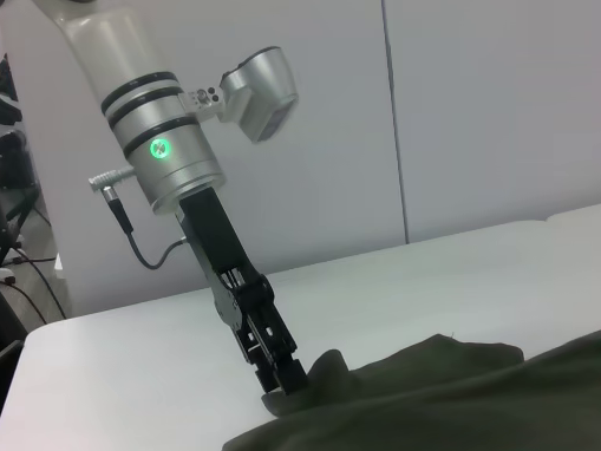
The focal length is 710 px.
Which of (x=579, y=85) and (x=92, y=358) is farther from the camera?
(x=579, y=85)

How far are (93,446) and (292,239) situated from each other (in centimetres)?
39.4

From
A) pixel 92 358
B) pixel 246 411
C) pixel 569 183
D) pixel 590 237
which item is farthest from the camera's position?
pixel 569 183

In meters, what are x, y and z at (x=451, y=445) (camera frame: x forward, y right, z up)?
(0.426, 0.090, -0.132)

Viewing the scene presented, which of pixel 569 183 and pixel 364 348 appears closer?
pixel 364 348

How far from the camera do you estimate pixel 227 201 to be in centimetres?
82.4

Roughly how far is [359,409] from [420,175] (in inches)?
17.36

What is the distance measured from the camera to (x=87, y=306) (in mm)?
821

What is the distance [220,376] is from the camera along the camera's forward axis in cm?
58.3

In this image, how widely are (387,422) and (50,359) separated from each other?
1.195 feet

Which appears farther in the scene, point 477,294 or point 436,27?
point 436,27

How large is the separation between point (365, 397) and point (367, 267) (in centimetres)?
30.3

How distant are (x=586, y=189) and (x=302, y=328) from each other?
1.493 ft

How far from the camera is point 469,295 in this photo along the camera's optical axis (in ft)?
2.175

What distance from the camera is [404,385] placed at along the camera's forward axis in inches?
20.07

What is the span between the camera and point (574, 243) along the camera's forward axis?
2.485 ft

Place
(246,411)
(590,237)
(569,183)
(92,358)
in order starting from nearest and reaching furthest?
(246,411) → (92,358) → (590,237) → (569,183)

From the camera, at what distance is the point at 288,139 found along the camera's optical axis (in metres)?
0.819

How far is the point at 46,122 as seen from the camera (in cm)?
76.7

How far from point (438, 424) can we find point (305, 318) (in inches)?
9.59

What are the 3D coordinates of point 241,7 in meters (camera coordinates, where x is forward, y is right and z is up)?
(0.775, -0.063, 0.232)

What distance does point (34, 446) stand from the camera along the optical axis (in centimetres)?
51.6

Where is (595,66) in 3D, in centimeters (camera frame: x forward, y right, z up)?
(86.4, 34.9, 18.8)
